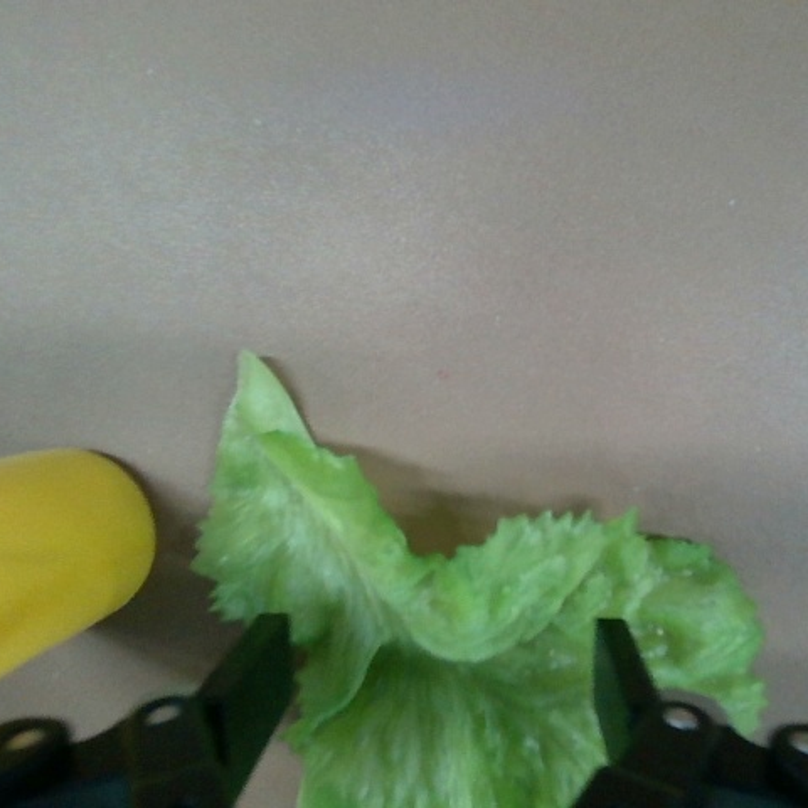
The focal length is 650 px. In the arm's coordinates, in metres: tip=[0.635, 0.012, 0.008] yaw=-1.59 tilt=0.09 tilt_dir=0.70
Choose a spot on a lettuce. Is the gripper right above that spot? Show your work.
Lettuce: pixel (445, 677)
Spot straight below the gripper: (446, 643)
Error right in the image ≈ 0.001 m
Error up in the image ≈ -0.004 m
Image right, in the arm's axes = (cos(yaw), sin(yaw)) = (cos(-1.59), sin(-1.59)) = (-0.019, -1.000)
Image up, in the arm's axes = (-sin(yaw), cos(yaw)) = (1.000, -0.019)
Move = error right * image right + error up * image up = 0.001 * (-0.019, -1.000) + (-0.004) * (1.000, -0.019) = (-0.004, -0.001) m
Target = tip + move = (0.635, 0.012) + (-0.004, -0.001) = (0.631, 0.011) m
Distance to move = sqrt((-0.004)^2 + (-0.001)^2) = 0.004 m
Lined up (within 0.02 m)? 0.004 < 0.02, so yes
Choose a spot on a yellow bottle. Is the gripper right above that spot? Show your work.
Yellow bottle: pixel (49, 529)
Spot straight below the gripper: (446, 643)
Error right in the image ≈ -0.084 m
Error up in the image ≈ 0.035 m
Image right, in the arm's axes = (cos(yaw), sin(yaw)) = (cos(-1.59), sin(-1.59)) = (-0.019, -1.000)
Image up, in the arm's axes = (-sin(yaw), cos(yaw)) = (1.000, -0.019)
Move = error right * image right + error up * image up = -0.084 * (-0.019, -1.000) + 0.035 * (1.000, -0.019) = (0.037, 0.083) m
Target = tip + move = (0.635, 0.012) + (0.037, 0.083) = (0.672, 0.095) m
Distance to move = sqrt(0.037^2 + 0.083^2) = 0.091 m
Lined up (within 0.02 m)? 0.091 >= 0.02, so no
